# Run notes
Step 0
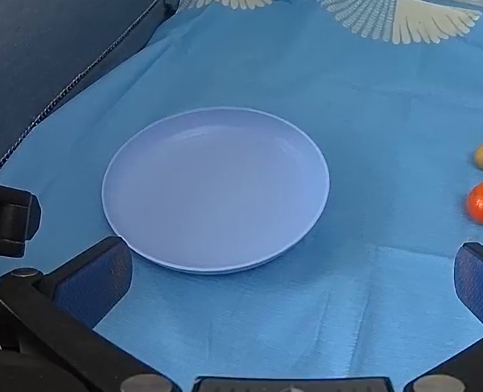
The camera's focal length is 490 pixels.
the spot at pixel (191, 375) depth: 12.7 inches
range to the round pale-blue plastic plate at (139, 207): 16.3 inches
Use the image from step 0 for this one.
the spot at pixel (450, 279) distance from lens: 13.9 inches
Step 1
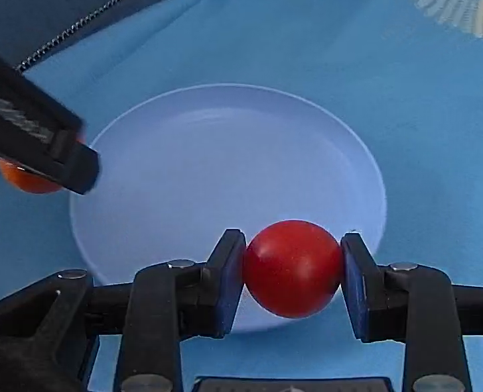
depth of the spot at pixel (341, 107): 14.7 inches
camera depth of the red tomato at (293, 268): 4.9 inches
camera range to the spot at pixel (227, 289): 4.3 inches
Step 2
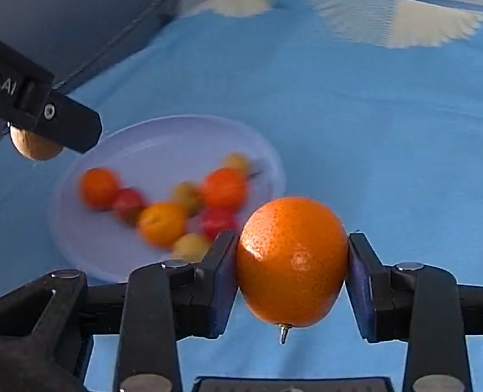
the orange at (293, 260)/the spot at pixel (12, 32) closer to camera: The orange at (293, 260)
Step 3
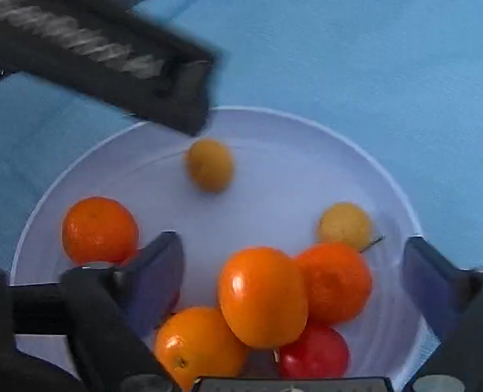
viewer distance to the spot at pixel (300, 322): 7.1 inches
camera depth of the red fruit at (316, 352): 7.3 inches
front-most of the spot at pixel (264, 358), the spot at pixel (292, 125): The spot at pixel (264, 358)
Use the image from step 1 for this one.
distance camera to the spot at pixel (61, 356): 2.8 inches
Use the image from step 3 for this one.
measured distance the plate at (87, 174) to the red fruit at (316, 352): 5.8 inches
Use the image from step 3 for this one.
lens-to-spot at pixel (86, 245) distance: 8.7 inches
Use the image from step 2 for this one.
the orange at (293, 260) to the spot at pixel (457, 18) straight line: 21.6 inches
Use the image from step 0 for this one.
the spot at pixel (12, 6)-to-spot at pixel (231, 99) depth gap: 3.6 inches
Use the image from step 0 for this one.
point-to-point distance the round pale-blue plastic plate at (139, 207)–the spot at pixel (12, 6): 9.4 inches
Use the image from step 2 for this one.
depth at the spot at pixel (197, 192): 15.4 inches
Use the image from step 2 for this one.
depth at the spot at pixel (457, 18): 21.5 inches
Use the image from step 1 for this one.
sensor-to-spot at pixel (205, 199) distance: 12.3 inches
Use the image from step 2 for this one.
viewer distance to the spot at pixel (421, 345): 2.8 inches
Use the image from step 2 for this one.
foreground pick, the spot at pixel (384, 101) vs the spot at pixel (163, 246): The spot at pixel (163, 246)
